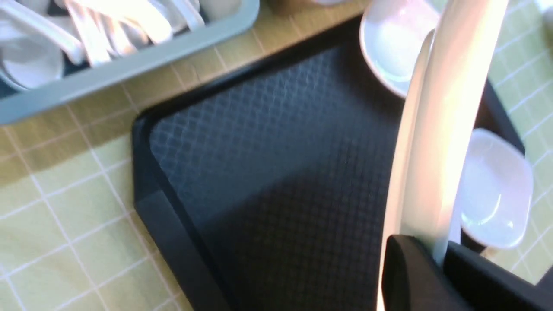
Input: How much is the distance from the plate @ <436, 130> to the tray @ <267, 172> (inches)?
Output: 10.8 in or so.
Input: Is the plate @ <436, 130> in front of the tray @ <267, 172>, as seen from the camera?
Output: yes
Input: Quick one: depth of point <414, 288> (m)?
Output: Estimated at 0.083 m.
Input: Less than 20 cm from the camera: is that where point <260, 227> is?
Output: no
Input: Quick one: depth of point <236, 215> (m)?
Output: Close to 0.356 m.
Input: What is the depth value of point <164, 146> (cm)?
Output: It's 34.0 cm away.
